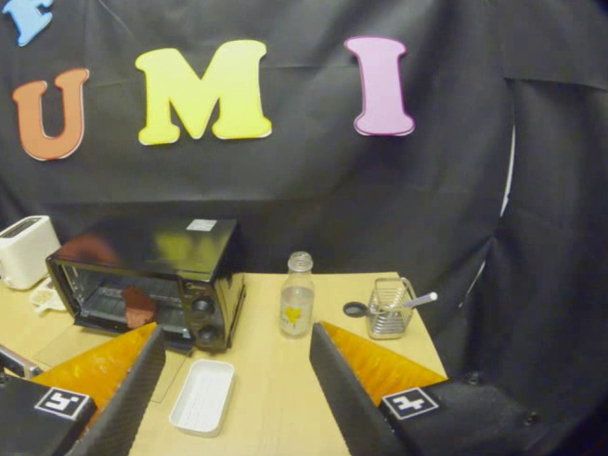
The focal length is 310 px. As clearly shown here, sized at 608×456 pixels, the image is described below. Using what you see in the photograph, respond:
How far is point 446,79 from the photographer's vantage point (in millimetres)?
655

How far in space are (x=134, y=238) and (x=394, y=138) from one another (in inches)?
26.70

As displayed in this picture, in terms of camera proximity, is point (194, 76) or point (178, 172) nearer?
point (194, 76)

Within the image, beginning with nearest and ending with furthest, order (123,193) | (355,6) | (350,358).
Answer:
(350,358) < (355,6) < (123,193)

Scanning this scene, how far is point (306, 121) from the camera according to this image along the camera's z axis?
2.313 ft

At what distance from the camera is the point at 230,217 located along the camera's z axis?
2.605 ft

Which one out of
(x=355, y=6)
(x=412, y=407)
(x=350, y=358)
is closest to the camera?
(x=412, y=407)

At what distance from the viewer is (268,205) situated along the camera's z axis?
78.8cm

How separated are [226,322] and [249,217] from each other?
1.284 feet

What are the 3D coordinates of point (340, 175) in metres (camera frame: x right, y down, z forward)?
(0.098, -0.151, 0.764)

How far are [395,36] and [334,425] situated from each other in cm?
95.2

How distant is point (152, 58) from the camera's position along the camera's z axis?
590mm

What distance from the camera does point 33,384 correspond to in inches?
2.07

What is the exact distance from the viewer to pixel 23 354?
343mm

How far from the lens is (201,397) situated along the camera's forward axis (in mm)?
361

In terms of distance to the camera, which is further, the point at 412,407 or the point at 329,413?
the point at 329,413

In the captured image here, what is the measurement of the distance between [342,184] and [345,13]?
53.8 centimetres

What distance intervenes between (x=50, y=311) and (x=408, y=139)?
1037 mm

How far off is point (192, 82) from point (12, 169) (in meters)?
0.75

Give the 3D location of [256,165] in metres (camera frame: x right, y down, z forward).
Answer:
(-0.118, -0.182, 0.744)

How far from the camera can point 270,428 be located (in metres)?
0.34

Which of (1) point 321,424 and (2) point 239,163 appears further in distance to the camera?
(2) point 239,163

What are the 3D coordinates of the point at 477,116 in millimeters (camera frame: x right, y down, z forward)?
(525, -339, 688)
